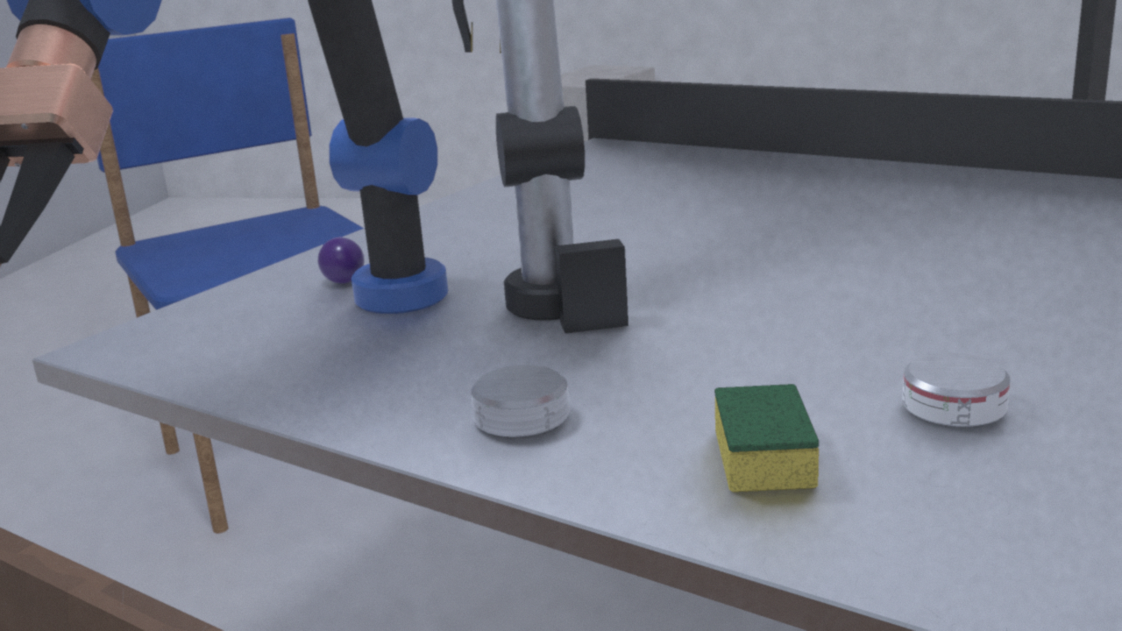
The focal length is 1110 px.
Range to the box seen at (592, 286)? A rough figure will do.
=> 115cm.
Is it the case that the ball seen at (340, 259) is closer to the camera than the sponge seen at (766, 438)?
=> No.
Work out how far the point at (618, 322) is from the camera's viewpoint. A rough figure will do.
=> 117cm.
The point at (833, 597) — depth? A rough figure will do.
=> 71cm.
